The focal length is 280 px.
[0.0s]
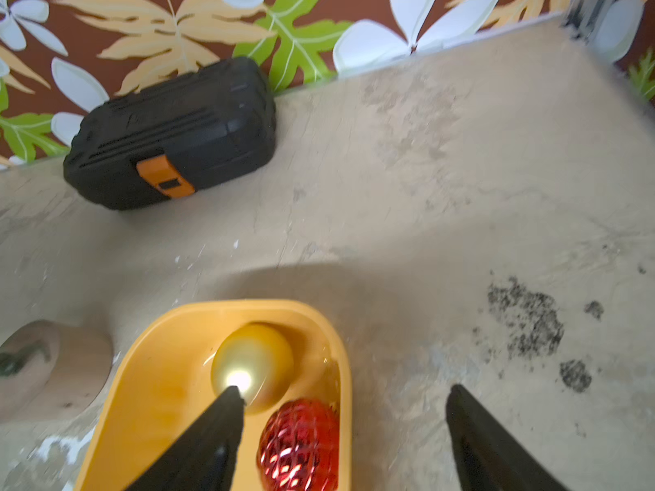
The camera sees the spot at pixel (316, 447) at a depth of 0.158 m.
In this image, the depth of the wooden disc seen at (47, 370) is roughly 0.237 m.
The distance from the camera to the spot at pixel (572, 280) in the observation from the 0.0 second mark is 0.201 m.
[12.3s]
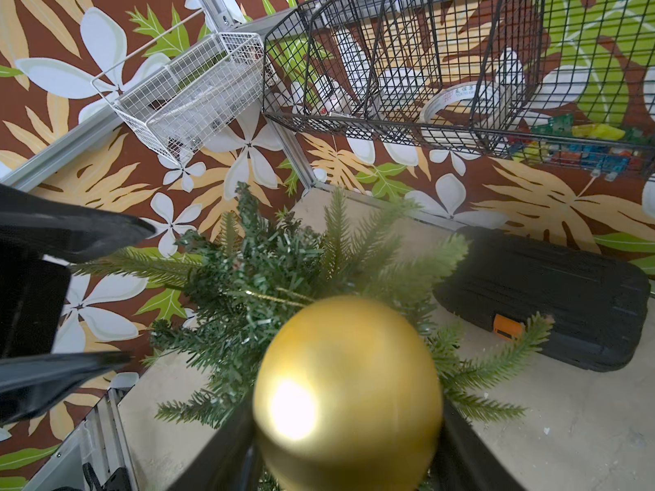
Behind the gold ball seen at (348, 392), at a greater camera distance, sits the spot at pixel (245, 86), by 0.469 m.
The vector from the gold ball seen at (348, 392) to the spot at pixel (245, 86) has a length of 0.588 m.
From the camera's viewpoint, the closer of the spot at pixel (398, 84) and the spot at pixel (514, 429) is the spot at pixel (514, 429).
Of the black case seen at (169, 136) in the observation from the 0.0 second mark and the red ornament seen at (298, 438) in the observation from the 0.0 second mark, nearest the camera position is the red ornament.
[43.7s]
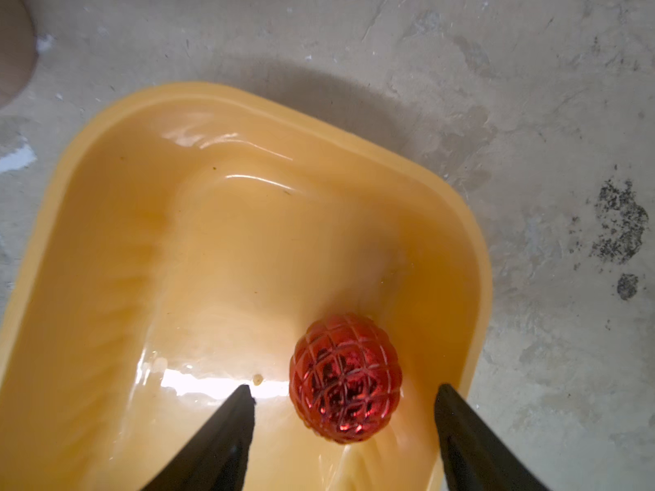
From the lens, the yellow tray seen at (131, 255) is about 0.131 m away.
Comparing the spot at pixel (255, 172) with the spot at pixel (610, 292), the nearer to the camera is the spot at pixel (255, 172).
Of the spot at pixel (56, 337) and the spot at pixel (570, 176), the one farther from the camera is the spot at pixel (570, 176).
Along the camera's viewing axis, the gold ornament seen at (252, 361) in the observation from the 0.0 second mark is 0.187 m out.
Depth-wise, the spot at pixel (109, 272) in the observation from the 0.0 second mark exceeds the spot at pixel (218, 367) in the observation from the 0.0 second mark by 0.148 m.
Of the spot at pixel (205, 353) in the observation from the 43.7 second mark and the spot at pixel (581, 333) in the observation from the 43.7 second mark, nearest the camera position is the spot at pixel (205, 353) in the observation from the 43.7 second mark.
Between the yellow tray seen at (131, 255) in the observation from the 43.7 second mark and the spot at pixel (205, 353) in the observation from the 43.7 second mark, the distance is 0.064 m.
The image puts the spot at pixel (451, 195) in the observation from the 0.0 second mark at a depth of 0.261 m.
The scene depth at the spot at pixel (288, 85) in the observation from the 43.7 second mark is 0.164 m.
